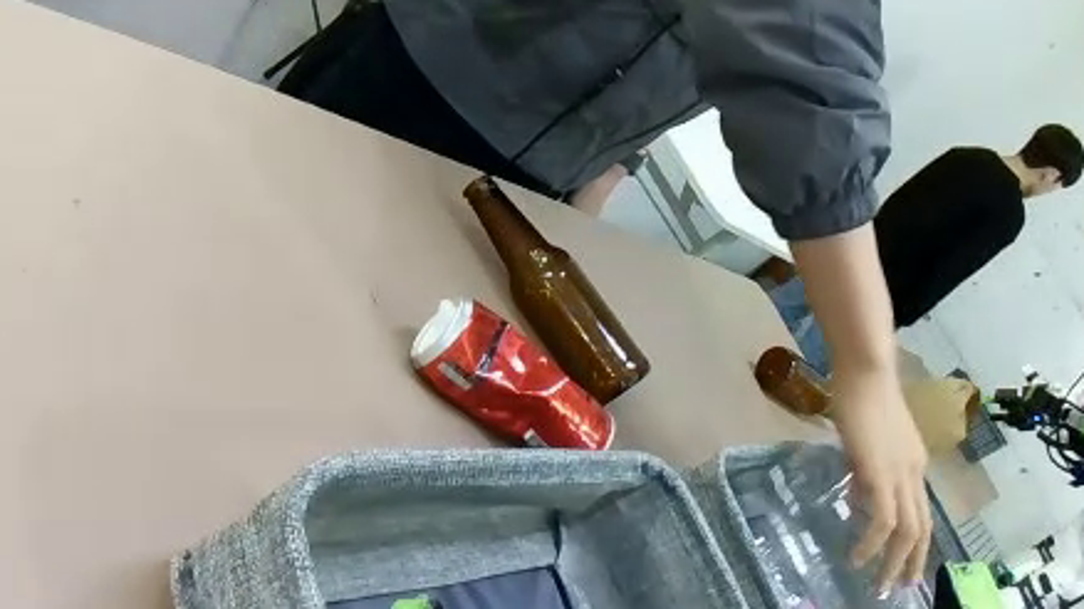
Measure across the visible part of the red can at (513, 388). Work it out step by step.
Real size ≈ 5.8 cm
Endpoints: (485, 427), (543, 350)
Size in the image = √((543 - 485)² + (427 - 350)²) = 96 px
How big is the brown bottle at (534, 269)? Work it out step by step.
Real size ≈ 19.4 cm
Endpoints: (471, 183), (624, 391)
Size in the image = √((624 - 471)² + (391 - 183)²) = 258 px
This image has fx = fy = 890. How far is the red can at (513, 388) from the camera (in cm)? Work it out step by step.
Depth = focal length · real size / size in the image = 890 · 5.8 / 96 = 53.8 cm
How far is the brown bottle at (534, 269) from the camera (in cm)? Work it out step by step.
Depth = focal length · real size / size in the image = 890 · 19.4 / 258 = 66.9 cm
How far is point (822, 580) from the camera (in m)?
0.760
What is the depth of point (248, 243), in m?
0.451
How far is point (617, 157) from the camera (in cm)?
87.8
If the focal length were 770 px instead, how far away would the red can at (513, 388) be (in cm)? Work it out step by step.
Depth = focal length · real size / size in the image = 770 · 5.8 / 96 = 46.5 cm
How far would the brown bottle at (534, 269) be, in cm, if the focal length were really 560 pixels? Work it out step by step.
Depth = focal length · real size / size in the image = 560 · 19.4 / 258 = 42.1 cm
